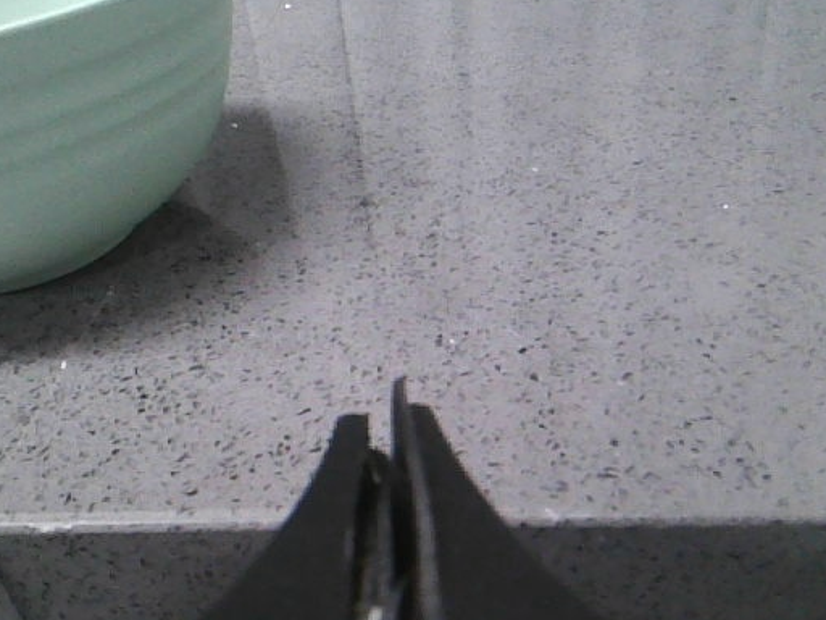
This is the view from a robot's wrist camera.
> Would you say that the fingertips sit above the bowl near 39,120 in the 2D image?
no
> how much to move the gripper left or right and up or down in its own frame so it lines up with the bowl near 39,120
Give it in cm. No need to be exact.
left: 9, then up: 3
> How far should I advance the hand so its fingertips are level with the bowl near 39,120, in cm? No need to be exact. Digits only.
10
